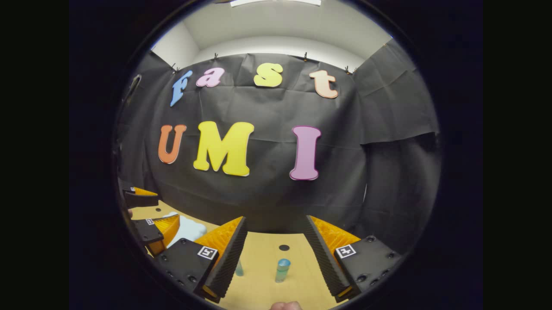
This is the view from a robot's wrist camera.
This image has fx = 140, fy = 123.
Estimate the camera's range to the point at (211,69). 73.4 cm
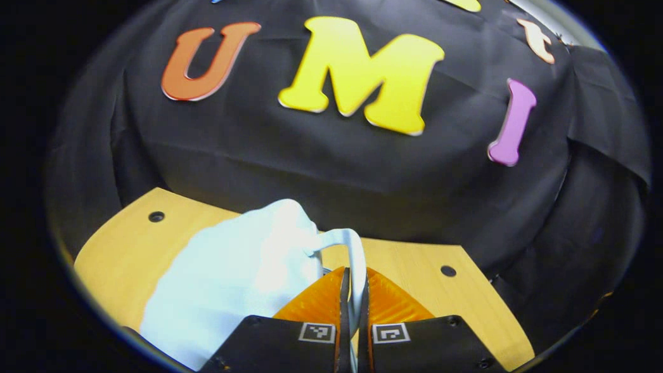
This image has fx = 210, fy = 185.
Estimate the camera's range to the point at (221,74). 36.1 cm
